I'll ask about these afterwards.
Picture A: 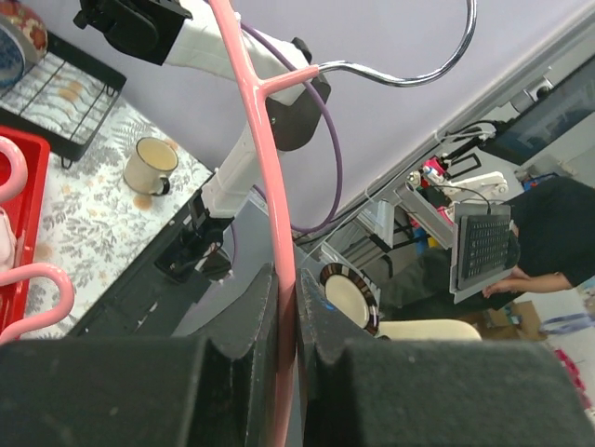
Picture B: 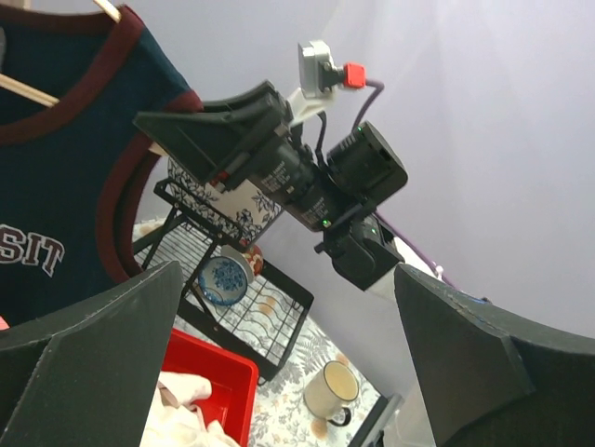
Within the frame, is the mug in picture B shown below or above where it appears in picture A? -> below
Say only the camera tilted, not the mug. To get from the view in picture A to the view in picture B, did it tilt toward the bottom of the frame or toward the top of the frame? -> toward the top of the frame
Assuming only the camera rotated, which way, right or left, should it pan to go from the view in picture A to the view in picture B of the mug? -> left
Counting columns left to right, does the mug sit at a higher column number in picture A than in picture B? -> no
